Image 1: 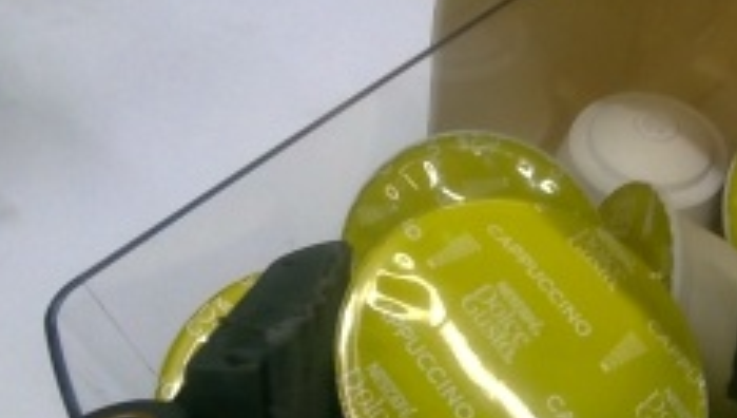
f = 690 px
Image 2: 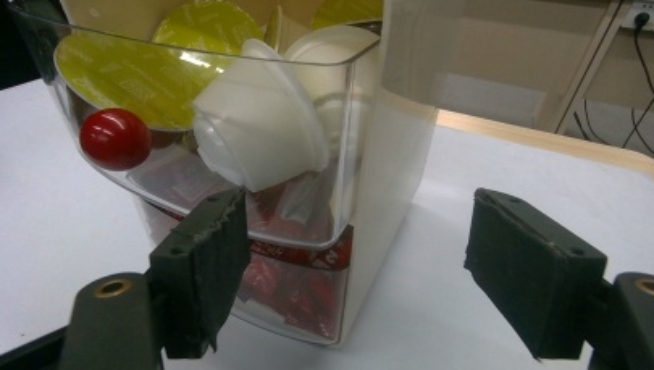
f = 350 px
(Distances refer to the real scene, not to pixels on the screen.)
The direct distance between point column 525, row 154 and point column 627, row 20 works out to 1298 millimetres.
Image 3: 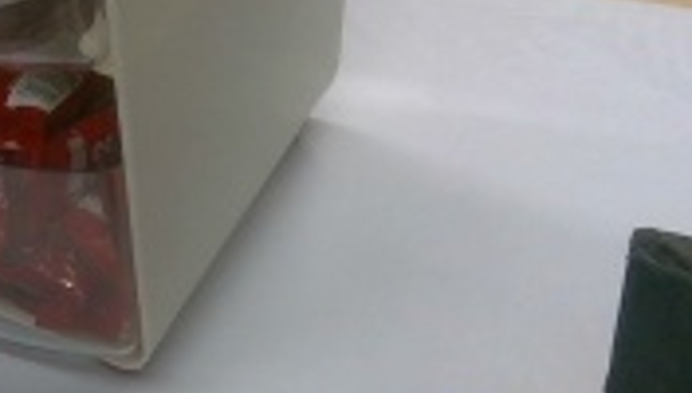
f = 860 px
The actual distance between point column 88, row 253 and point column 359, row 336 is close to 91 millimetres.
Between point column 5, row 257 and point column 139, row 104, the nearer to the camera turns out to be point column 139, row 104.
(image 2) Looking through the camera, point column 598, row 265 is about 65 millimetres away.
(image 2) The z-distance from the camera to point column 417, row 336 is 199 millimetres.
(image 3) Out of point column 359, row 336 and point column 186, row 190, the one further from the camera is point column 359, row 336.
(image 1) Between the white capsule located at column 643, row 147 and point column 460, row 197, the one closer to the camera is point column 460, row 197.
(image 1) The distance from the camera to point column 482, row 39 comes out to 137 millimetres.
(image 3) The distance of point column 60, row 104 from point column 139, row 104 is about 33 millimetres.
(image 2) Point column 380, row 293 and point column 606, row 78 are 1587 millimetres apart.
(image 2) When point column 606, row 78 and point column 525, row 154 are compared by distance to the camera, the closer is point column 525, row 154.
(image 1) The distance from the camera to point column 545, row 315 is 85 millimetres.
